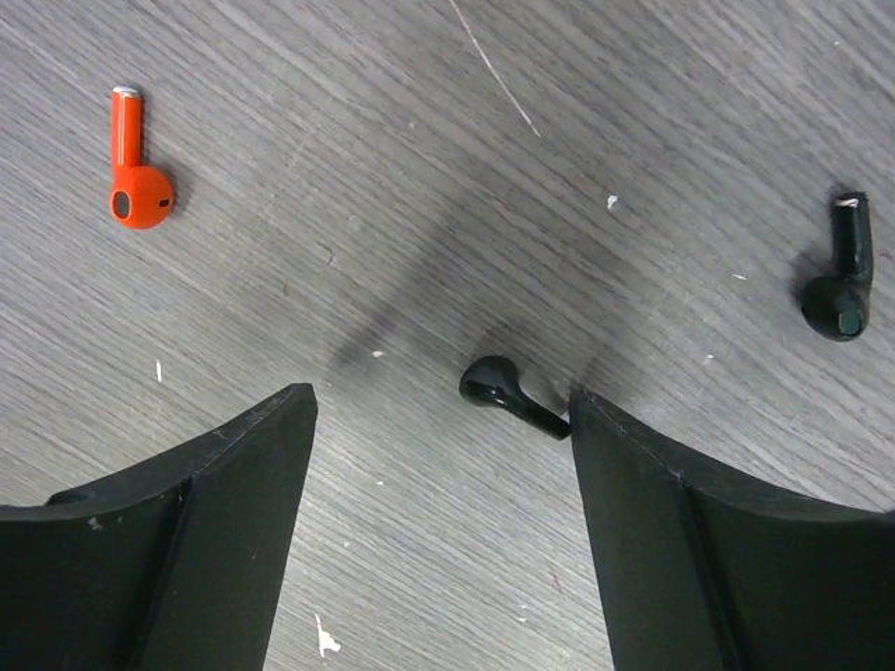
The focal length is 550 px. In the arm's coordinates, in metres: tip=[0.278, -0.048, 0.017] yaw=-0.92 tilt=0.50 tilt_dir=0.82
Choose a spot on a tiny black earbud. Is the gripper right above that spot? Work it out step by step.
Tiny black earbud: pixel (490, 383)
Going straight down, the gripper lands at: (441, 390)
Gap right in the picture: about 0.014 m
Gap up in the picture: about 0.007 m
Picture right, in the arm's axes = (cos(yaw), sin(yaw)) = (cos(-0.92), sin(-0.92)) = (0.606, -0.796)
Picture up, in the arm's axes = (-sin(yaw), cos(yaw)) = (0.796, 0.606)
Move = gap right * picture right + gap up * picture up = 0.014 * (0.606, -0.796) + 0.007 * (0.796, 0.606) = (0.014, -0.007) m
Target = tip + move = (0.278, -0.048) + (0.014, -0.007) = (0.292, -0.055) m
Length of the move = sqrt(0.014^2 + (-0.007)^2) = 0.016 m
Lined up (within 0.02 m)? 0.016 < 0.02, so yes
